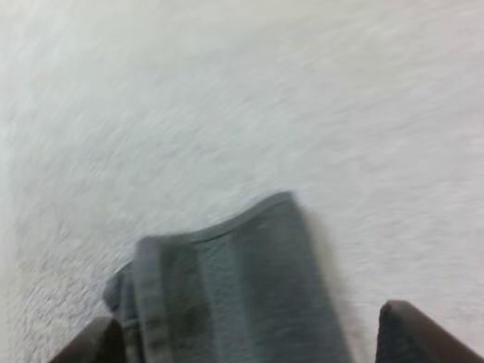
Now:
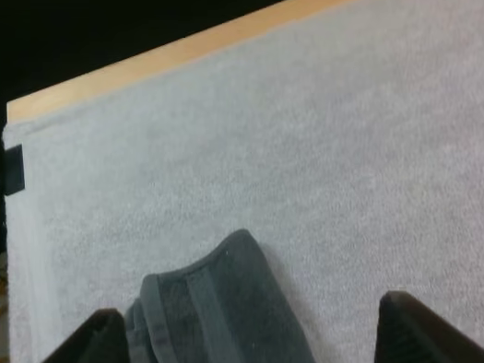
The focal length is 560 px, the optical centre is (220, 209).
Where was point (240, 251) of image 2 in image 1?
[280, 229]
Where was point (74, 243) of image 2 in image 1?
[43, 159]
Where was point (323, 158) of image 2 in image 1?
[412, 92]
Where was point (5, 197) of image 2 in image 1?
out of view
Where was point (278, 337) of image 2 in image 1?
out of view
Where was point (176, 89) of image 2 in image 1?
out of view
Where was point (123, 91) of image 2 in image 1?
out of view
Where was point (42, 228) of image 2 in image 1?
out of view
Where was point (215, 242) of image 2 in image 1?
[242, 196]
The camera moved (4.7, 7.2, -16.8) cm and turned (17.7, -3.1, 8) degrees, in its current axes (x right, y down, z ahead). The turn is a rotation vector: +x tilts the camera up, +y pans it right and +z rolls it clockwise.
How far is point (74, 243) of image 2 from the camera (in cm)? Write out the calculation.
Same point in image 1: (43, 159)
Lens distortion: small
With the camera's turn undone = (43, 159) rotated by (-17.7, 3.1, -8) degrees = (79, 357)
Parallax in y = 357 − 243 = 114 px
Pixels from centre = 357 − 209 = 148 px
Depth = (focal length × move down − pixels from centre × move ahead) / parallax = (560 × 7.2 − 148 × (-16.8)) / 114 = (4032 − (-2486.4)) / 114 = 6518.4 / 114 = 57.2 cm
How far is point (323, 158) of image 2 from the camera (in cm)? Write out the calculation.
Same point in image 1: (412, 92)
Lens distortion: small
With the camera's turn undone = (412, 92) rotated by (-17.7, 3.1, -8) degrees = (436, 238)
Parallax in x = 436 − 323 = 113 px
Pixels from centre = 436 − 220 = 216 px
Depth = (focal length × move right − pixels from centre × move ahead) / parallax = (560 × 4.7 − 216 × (-16.8)) / 113 = (2632 − (-3628.8)) / 113 = 6260.8 / 113 = 55.4 cm
